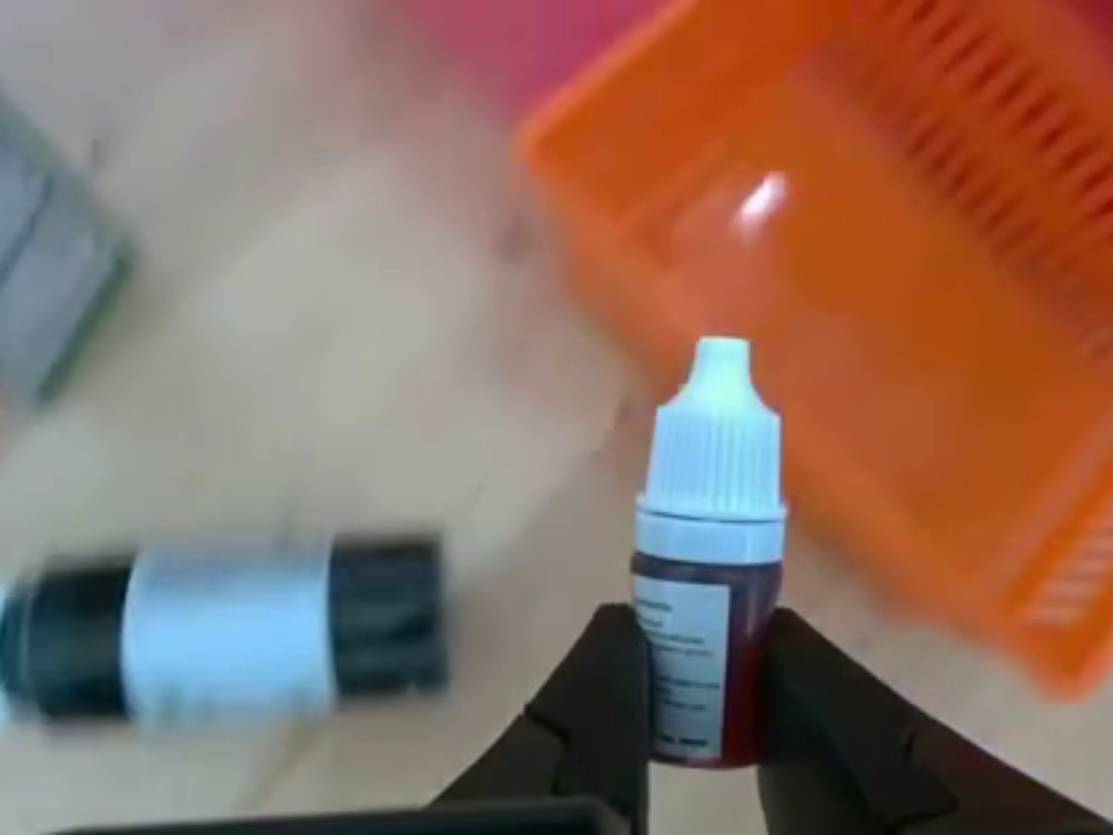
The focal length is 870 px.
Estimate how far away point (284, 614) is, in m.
0.158
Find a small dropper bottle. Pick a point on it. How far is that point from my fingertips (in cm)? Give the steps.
Where the fingertips would meet: at (701, 640), depth ≈ 11.0 cm
Small dropper bottle: at (711, 508), depth ≈ 9.4 cm
Forward = object depth − fingertip depth = 9.4 − 11.0 = -1.6 cm
Right of the fingertips ≈ 0.0 cm
Down from the fingertips ≈ -1.7 cm
Straight-line distance = √(forward² + right² + down²) = √((-1.6)² + 0.0² + (-1.7)²) = 2.3 cm
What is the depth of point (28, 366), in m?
0.178
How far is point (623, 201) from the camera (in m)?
0.212
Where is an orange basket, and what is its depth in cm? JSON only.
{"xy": [884, 185], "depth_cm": 23.1}
